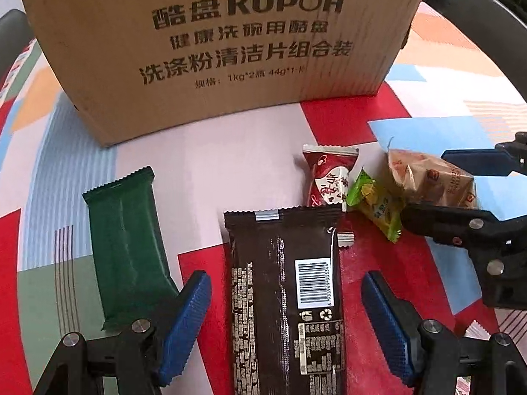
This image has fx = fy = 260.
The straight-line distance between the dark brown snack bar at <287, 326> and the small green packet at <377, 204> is 9cm.
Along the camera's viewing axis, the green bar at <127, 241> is 13cm out.
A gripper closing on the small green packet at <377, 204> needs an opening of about 2cm.
